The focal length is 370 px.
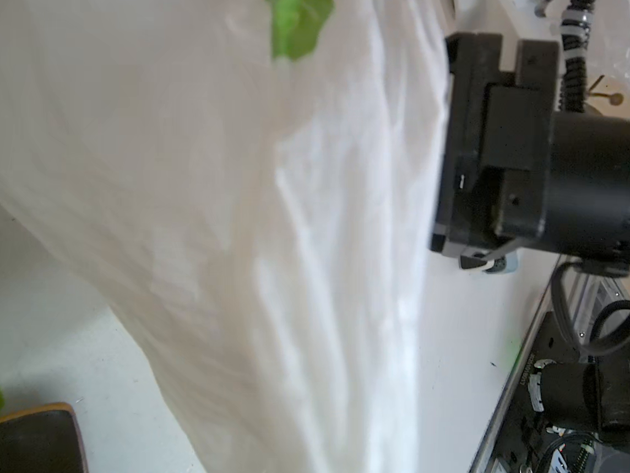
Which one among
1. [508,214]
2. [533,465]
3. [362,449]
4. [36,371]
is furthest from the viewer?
[533,465]

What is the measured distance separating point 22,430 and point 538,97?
0.27 m

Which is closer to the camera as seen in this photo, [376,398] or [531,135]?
[376,398]

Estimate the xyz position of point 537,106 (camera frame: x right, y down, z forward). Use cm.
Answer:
(6.9, -3.8, 10.4)

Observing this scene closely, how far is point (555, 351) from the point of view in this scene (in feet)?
1.43

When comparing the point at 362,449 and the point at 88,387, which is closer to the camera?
the point at 362,449

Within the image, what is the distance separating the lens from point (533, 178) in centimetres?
10.2

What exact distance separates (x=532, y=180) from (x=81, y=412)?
0.853ft

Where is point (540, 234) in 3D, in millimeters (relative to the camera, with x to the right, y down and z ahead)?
(68, -1, 102)

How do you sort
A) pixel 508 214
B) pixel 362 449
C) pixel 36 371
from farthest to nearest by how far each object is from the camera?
pixel 36 371
pixel 508 214
pixel 362 449

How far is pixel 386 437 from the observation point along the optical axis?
7.7 centimetres

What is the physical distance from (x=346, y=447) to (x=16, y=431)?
0.672ft

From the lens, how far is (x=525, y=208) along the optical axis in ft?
0.34

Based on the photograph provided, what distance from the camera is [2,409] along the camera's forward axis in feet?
0.73

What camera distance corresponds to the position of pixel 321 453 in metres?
0.07

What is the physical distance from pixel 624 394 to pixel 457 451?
15.5 cm

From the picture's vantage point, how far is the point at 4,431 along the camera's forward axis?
0.21m

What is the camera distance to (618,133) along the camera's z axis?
11.7 cm

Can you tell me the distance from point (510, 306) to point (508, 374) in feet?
0.24

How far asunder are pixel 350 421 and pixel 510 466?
385mm

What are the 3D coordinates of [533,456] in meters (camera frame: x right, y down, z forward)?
(0.228, 0.213, 0.375)

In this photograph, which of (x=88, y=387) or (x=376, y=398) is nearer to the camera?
(x=376, y=398)

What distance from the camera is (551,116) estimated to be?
102mm
